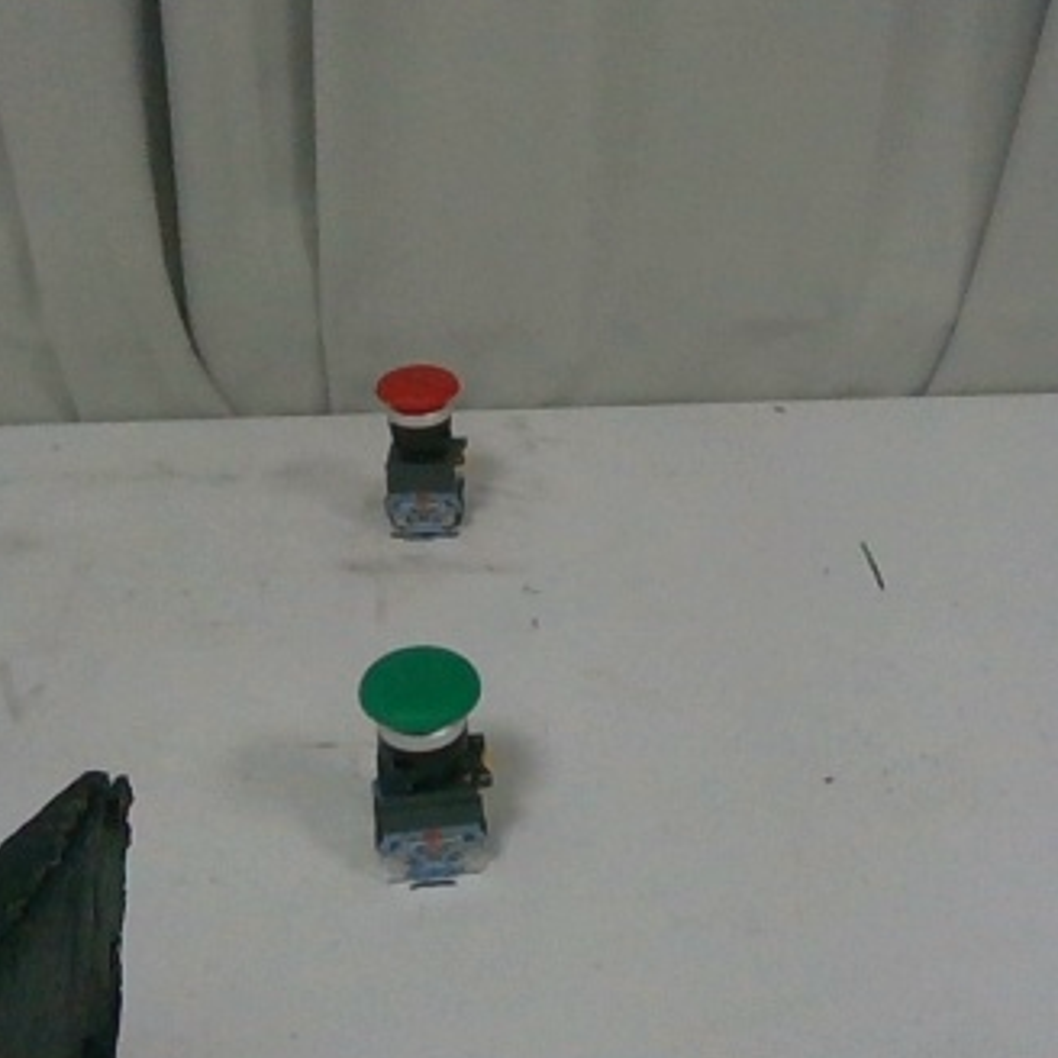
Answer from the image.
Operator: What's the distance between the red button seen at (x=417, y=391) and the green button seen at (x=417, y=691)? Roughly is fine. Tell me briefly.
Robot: Roughly 0.21 m.
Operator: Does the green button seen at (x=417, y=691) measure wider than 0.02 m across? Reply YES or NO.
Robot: YES.
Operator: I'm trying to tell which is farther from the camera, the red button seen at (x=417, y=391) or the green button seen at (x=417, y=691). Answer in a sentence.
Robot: The red button is further.
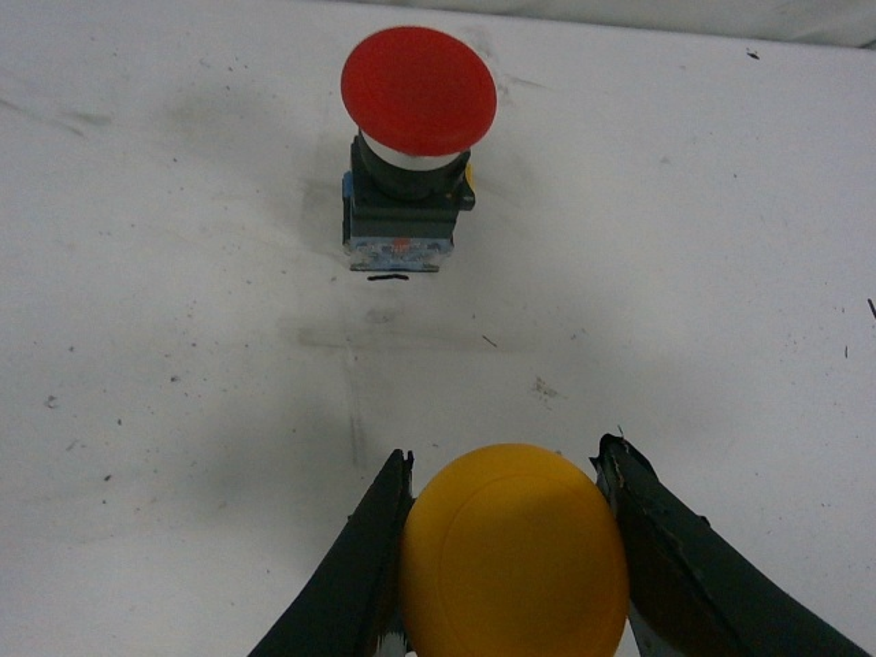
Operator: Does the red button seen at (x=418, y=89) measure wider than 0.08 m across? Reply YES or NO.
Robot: NO.
